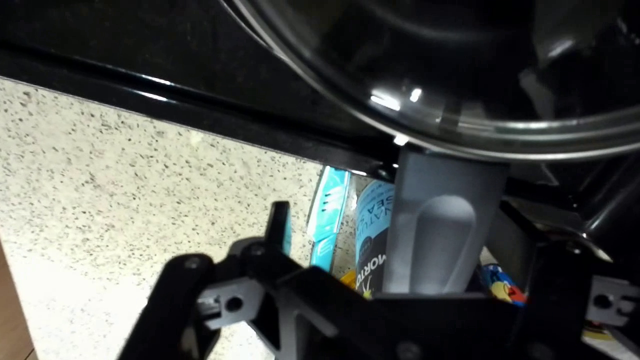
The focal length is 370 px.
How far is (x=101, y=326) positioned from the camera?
1.470 ft

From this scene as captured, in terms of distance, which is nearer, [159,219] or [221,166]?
[221,166]

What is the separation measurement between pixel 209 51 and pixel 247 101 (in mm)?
33

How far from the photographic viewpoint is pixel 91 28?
199mm

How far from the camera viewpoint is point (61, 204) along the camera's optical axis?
0.340 m

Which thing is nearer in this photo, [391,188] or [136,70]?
[136,70]

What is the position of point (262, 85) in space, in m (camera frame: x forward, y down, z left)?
(0.209, -0.054, 0.034)

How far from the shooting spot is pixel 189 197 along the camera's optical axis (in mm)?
321

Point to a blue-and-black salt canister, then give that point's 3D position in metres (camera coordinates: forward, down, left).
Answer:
[373, 220], at (0.255, 0.028, -0.035)

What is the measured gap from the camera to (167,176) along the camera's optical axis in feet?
1.020

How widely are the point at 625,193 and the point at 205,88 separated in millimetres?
250

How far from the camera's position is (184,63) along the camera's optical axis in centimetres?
20.6

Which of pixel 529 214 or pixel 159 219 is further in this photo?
pixel 159 219

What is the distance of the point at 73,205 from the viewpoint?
0.339 m

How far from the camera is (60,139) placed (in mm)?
299

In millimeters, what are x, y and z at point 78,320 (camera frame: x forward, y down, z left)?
(446, 169, 296)

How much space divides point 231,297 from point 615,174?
0.228 meters

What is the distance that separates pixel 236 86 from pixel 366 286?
14.0cm
